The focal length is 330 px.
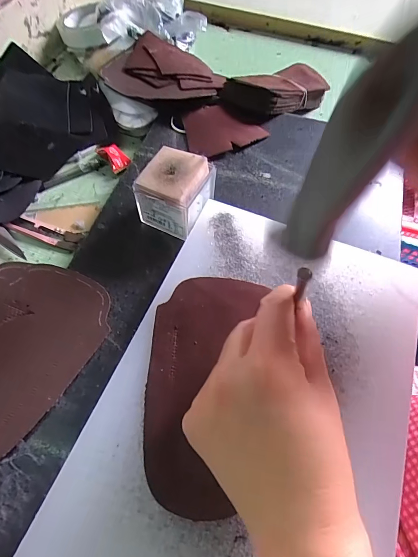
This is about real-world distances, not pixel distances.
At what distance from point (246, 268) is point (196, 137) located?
19.5cm

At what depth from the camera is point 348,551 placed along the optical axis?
0.138 meters

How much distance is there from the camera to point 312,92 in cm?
44.0

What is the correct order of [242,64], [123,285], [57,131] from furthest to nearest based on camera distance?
[242,64] > [57,131] > [123,285]

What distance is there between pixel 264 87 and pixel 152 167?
0.648ft

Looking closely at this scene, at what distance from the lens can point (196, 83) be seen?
16.76 inches

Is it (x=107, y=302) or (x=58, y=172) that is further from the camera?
(x=58, y=172)

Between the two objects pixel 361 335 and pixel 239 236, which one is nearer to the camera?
pixel 361 335

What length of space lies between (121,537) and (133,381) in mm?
86

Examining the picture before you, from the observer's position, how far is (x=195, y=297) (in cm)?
25.7

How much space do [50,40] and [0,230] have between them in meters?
0.324

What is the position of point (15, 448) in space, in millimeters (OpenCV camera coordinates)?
(-136, 119, 234)

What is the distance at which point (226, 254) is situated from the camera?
28.3 centimetres

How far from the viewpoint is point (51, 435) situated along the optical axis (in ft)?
0.786

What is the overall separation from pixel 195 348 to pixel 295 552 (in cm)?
12.7

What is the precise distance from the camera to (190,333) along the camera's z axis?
0.244 meters

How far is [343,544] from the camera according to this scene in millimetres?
139

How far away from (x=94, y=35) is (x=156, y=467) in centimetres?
51.3

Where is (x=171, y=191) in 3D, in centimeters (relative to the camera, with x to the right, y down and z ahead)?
(-3.2, -7.3, 28.0)

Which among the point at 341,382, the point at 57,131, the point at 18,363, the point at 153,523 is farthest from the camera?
the point at 57,131

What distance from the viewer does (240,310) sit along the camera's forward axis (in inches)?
9.87

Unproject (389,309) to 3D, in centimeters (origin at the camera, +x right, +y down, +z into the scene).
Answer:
(14.3, 2.4, 26.3)

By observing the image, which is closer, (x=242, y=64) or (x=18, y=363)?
(x=18, y=363)
